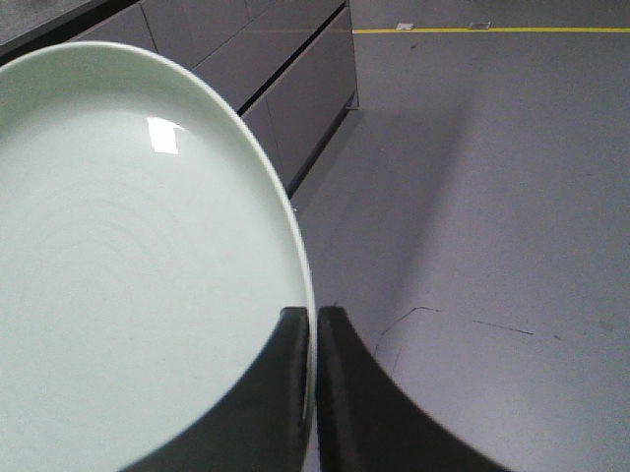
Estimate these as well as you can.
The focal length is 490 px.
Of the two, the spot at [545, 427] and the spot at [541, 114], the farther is the spot at [541, 114].
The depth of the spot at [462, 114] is 2.17 metres.
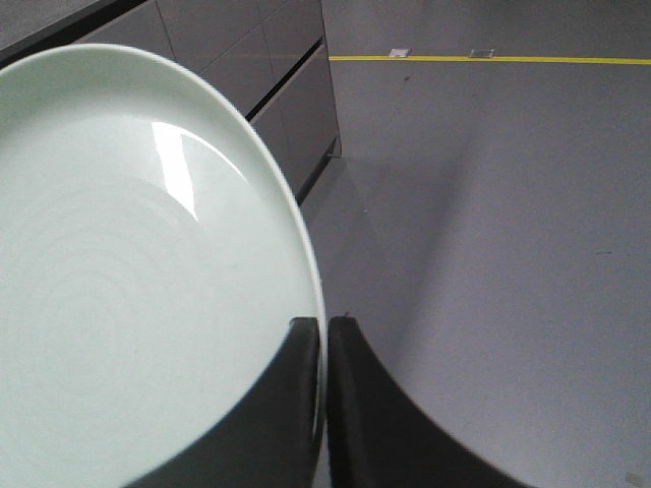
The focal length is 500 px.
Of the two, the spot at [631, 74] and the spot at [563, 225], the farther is the spot at [631, 74].
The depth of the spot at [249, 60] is 1.37 metres.
